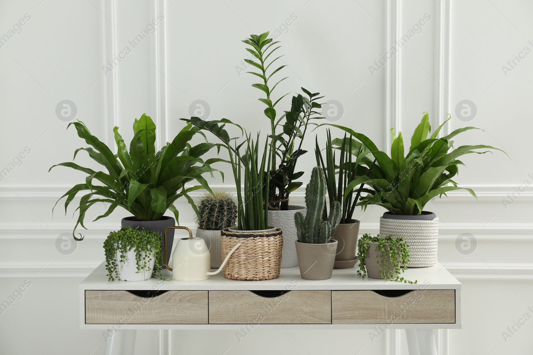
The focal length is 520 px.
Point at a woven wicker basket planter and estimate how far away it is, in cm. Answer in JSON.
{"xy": [252, 254], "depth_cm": 157.1}
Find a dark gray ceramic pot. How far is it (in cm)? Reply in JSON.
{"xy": [154, 228], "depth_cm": 165.5}
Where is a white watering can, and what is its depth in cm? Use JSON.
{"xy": [192, 258], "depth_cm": 158.1}
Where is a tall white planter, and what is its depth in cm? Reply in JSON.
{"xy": [287, 232], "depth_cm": 171.9}
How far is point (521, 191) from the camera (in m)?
2.04
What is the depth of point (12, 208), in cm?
210.2
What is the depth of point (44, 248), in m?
2.10
